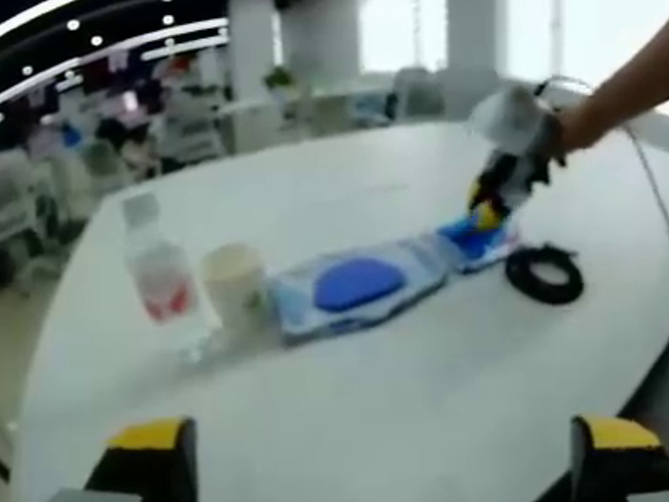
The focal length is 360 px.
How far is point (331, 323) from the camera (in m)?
0.36
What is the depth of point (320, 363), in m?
0.32
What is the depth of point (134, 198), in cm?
24.0
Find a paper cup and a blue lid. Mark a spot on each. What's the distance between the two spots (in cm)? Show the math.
Paper cup: pixel (234, 283), depth ~ 31.3 cm
Blue lid: pixel (357, 286), depth ~ 40.4 cm
Offset in the image plane ~ 10.9 cm
Depth offset = 40.4 - 31.3 = 9.1 cm
Total distance = sqrt(offset in the image plane**2 + depth offset**2) = sqrt(10.9**2 + 9.1**2) = 14.2 cm
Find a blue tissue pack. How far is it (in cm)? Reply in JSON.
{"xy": [462, 238], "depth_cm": 47.2}
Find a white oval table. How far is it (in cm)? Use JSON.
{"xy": [382, 417], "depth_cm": 27.1}
